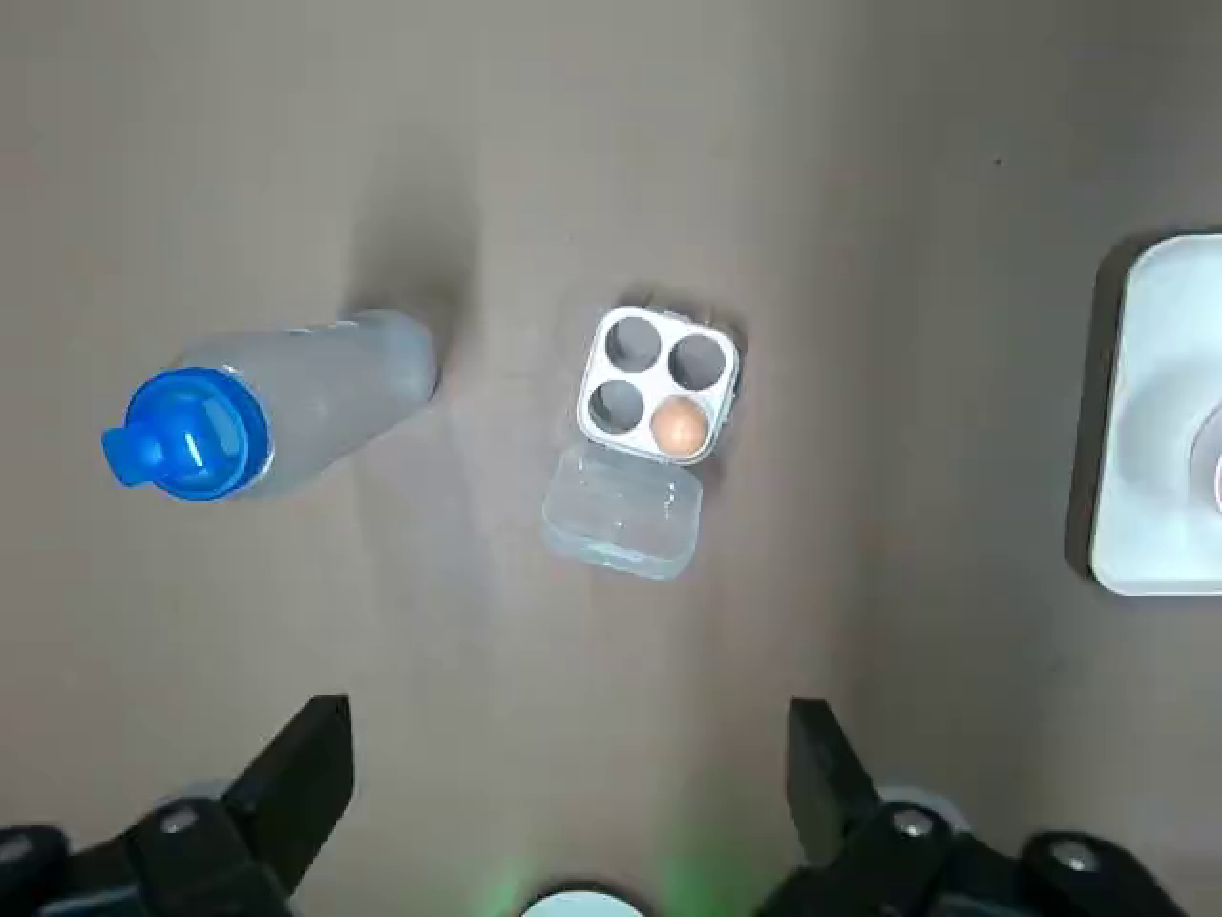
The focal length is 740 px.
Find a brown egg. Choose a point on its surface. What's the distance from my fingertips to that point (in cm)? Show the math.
Where the fingertips would meet: pixel (575, 709), depth ≈ 15.6 cm
Brown egg: pixel (680, 425), depth ≈ 51.6 cm
Forward = object depth - fingertip depth = 51.6 - 15.6 = 36.0 cm
Right of the fingertips ≈ 5.4 cm
Down from the fingertips ≈ -8.1 cm
Total distance = √(forward² + right² + down²) = √(36.0² + 5.4² + (-8.1)²) = 37.3 cm
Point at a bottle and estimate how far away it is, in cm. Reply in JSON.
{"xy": [252, 411], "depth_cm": 34.8}
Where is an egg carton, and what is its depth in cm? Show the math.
Pixel: (652, 358)
Edge pixels: (587, 367), (729, 403)
Size in pixels = √((729 - 587)² + (403 - 367)²) = 146 px
True size ≈ 10.5 cm
Distance from the camera = focal length · true size / size in pixels = 740 · 10.5 / 146 = 53.2 cm
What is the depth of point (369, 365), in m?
0.466
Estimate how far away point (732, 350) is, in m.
0.516
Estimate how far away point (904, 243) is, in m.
0.523
